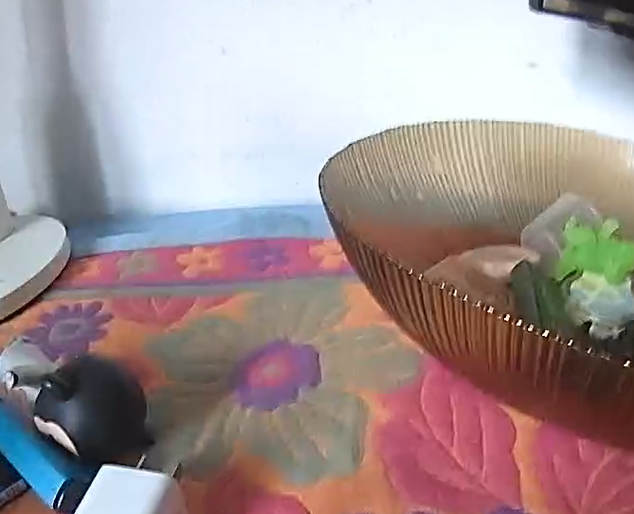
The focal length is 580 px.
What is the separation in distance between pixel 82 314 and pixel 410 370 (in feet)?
0.554

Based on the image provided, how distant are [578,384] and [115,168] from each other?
14.44 inches

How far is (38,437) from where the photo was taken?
0.174m

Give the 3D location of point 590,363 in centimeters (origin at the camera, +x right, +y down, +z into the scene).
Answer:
(6.8, 2.2, 13.3)

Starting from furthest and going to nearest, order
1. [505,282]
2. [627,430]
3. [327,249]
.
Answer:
[327,249], [505,282], [627,430]

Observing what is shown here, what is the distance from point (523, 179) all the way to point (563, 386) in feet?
0.724

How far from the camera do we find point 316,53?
0.391 metres

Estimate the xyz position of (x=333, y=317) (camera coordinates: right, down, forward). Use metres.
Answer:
(0.007, 0.028, 0.273)

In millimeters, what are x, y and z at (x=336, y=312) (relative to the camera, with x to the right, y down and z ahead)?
(9, 26, 277)

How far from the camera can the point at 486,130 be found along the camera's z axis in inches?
13.42

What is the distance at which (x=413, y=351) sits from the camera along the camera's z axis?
247 mm

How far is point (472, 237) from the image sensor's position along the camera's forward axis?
33.5 centimetres

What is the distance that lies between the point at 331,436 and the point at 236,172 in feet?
0.879

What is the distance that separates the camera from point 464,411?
0.212 m

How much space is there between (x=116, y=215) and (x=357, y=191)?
235 mm

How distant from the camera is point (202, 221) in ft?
1.259

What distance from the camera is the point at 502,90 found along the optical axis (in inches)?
15.87

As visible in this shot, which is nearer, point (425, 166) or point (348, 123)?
point (425, 166)

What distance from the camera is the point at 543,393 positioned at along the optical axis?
0.515ft

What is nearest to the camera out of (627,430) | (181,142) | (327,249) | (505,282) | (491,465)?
(627,430)

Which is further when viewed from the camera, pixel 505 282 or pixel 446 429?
pixel 505 282

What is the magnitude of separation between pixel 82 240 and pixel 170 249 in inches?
2.93

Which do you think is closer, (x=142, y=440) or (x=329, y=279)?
(x=142, y=440)
